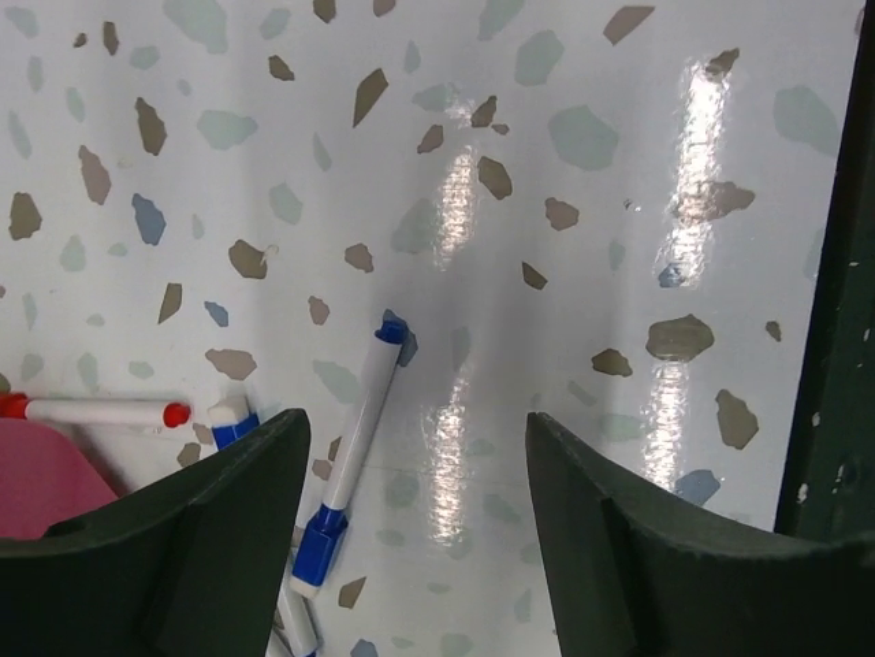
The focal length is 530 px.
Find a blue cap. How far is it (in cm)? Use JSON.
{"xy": [323, 533], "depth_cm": 19.3}
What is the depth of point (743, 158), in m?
0.146
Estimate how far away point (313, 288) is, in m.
0.184
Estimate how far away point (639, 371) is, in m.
0.165
